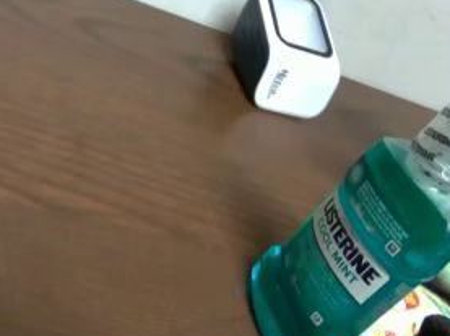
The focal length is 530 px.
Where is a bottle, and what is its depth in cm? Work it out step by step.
Location: (390, 224)
Endpoints: (341, 180), (434, 273)
Apparent size = √((434 - 341)² + (273 - 180)²) = 132 px
Real size ≈ 6.1 cm
Distance from the camera = focal length · real size / apparent size = 530 · 6.1 / 132 = 24.5 cm
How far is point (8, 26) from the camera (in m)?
0.453
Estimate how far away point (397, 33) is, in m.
0.656
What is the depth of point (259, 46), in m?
0.519
